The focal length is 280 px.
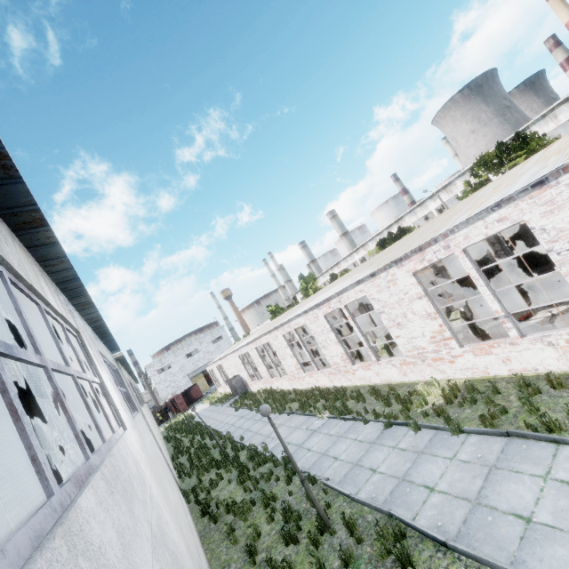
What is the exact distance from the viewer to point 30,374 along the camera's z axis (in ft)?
34.5

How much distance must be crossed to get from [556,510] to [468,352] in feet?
18.4

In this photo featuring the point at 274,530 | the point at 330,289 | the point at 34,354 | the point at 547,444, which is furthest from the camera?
the point at 330,289

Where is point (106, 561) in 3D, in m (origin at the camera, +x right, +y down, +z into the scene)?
(-0.99, 1.53, 1.57)

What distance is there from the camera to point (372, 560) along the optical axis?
19.3 ft

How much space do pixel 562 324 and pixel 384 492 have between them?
865 centimetres

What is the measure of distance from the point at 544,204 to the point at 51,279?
35.9 feet

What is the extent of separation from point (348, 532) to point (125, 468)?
590 cm

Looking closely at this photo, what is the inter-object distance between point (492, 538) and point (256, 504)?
772 centimetres

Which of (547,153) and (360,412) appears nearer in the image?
(547,153)

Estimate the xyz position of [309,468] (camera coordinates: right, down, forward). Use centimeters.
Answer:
(93, 677, 1045)

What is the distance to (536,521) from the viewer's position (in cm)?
492

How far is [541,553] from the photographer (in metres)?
4.44

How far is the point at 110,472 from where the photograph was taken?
261 cm

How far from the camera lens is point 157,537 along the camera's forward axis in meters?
3.22

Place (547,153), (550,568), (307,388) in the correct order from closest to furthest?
(550,568)
(547,153)
(307,388)

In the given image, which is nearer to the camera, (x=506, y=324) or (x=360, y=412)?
(x=506, y=324)

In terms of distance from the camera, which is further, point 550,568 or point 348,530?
point 348,530

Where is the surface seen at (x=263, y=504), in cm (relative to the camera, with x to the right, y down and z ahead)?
(-71, 744, 962)

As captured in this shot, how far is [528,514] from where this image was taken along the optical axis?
5090 mm

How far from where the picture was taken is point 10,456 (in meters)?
11.0

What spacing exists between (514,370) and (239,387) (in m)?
28.3

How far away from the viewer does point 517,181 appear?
807cm
